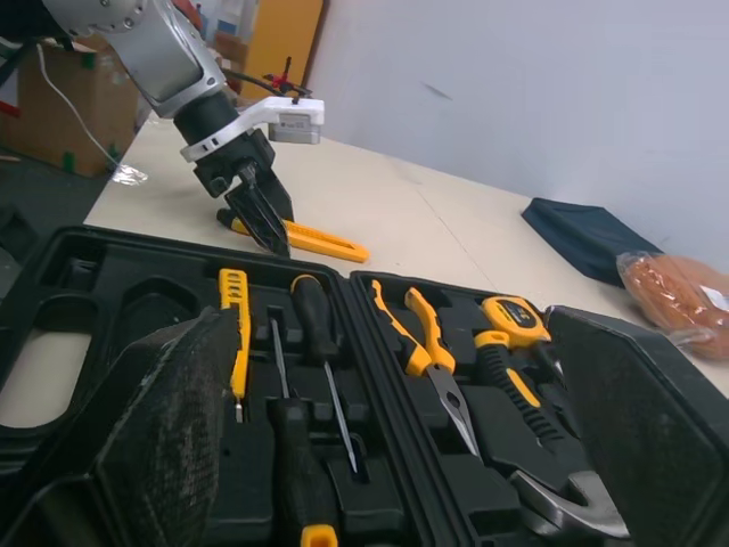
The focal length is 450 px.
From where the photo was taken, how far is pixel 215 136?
1.115 ft

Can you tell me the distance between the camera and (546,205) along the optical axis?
753mm

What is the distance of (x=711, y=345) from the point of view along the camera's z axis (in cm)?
50.1

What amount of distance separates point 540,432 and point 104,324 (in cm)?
25.3

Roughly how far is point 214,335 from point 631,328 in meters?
0.074

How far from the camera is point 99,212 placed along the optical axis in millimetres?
340

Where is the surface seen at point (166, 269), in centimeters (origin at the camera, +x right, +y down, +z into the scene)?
(-12.6, -0.4, 28.9)

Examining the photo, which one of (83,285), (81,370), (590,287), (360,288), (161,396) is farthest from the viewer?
(590,287)

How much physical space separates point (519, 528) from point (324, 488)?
4.08 inches

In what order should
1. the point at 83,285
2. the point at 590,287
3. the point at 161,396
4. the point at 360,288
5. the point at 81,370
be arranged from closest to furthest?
the point at 161,396 → the point at 81,370 → the point at 83,285 → the point at 360,288 → the point at 590,287

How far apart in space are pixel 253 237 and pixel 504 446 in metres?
0.243

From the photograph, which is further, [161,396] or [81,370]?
[81,370]

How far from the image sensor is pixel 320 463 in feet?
0.680

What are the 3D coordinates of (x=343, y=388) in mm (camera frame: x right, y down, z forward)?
(-11, 63, 252)

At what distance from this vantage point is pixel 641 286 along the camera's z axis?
1.791 ft

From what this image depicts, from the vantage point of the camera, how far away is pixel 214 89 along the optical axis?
0.335 m

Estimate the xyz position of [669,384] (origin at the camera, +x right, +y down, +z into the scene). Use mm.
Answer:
(44, 16, 63)

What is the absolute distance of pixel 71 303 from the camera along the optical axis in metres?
0.234

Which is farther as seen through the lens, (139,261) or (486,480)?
(139,261)

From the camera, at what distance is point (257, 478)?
0.191 meters

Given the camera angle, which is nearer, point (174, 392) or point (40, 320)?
point (174, 392)

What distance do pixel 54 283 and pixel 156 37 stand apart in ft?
0.595

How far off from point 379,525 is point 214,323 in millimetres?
151
